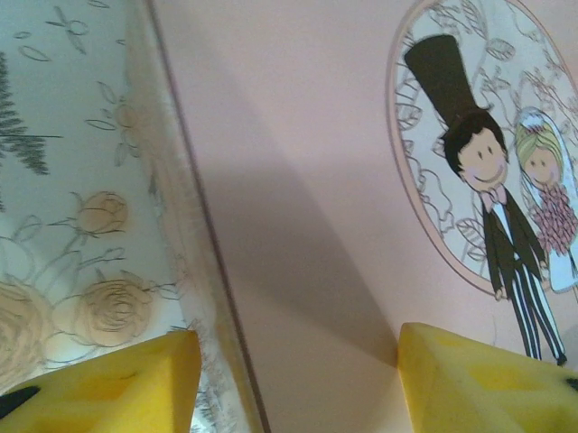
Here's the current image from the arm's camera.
the wallpaper at pixel (109,263) sideways distance from gripper:
7.6 centimeters left.
the wallpaper at pixel (109,263) distance along gripper axis:
4.9 centimeters.
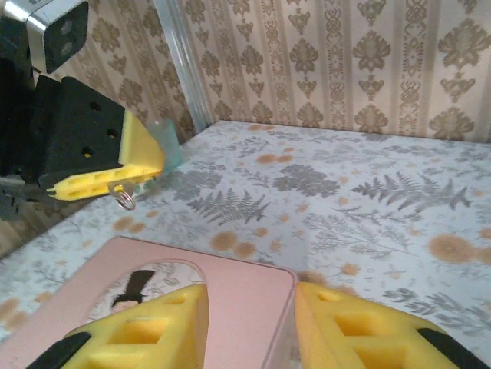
the pink rectangular tin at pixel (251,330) distance along gripper axis:
9.0 centimeters.
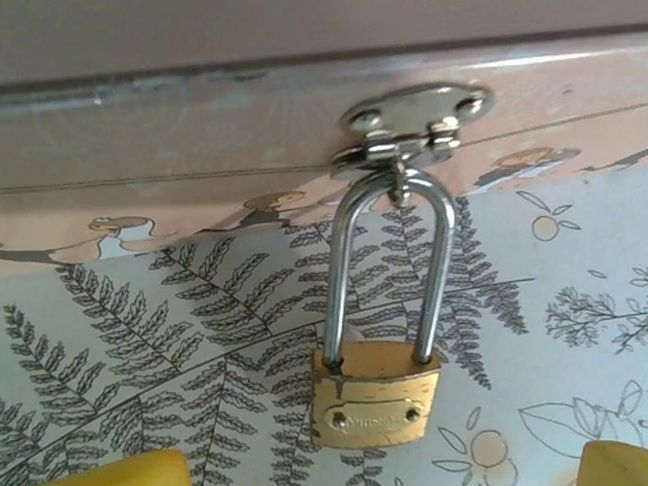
the padlock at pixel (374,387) distance along gripper axis:
3.1 centimeters.
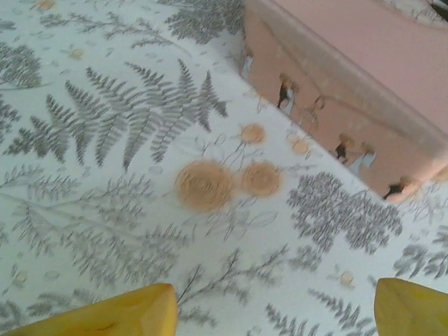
the pink tin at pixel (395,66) distance along gripper axis:
13.6 centimeters.
